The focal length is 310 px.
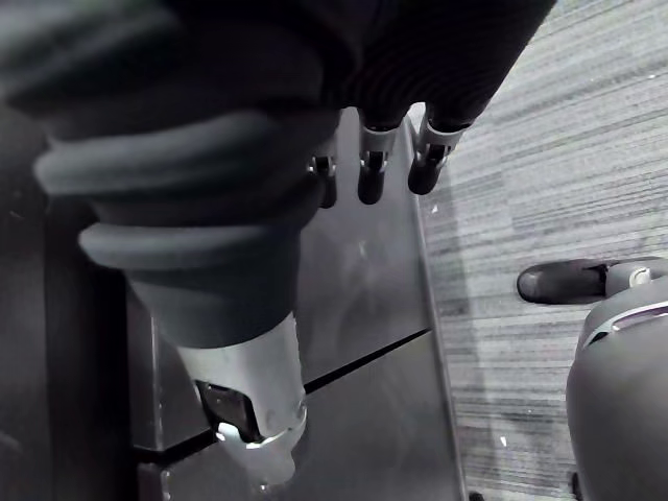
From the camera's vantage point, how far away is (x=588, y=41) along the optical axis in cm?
53.0

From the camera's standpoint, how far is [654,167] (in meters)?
0.471

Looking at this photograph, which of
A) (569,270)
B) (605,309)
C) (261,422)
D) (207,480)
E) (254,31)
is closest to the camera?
(254,31)

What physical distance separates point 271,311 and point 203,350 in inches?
0.61

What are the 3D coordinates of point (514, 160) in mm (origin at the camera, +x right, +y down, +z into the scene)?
(348, -189, 581)

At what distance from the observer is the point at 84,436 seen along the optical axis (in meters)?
0.080

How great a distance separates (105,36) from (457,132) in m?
0.114

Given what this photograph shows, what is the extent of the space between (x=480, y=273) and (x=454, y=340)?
0.459ft

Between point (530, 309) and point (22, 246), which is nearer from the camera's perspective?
point (22, 246)

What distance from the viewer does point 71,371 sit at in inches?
3.16

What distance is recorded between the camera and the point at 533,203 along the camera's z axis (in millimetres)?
557

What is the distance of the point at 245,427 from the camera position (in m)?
0.072

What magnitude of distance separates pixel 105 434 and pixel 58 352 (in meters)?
0.026

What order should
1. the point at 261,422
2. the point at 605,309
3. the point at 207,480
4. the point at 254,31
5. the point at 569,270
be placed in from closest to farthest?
the point at 254,31, the point at 261,422, the point at 207,480, the point at 605,309, the point at 569,270

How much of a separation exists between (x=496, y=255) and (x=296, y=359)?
60.4 cm

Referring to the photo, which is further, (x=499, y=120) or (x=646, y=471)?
(x=499, y=120)

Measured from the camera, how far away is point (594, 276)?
485 mm

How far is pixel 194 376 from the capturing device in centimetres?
6.9

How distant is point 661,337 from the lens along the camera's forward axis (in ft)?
0.467

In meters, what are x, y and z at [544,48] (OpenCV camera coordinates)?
(0.399, -0.391, 0.567)

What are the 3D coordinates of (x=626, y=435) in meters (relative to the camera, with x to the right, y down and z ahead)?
(0.124, 0.071, 0.126)

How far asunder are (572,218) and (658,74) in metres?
0.253
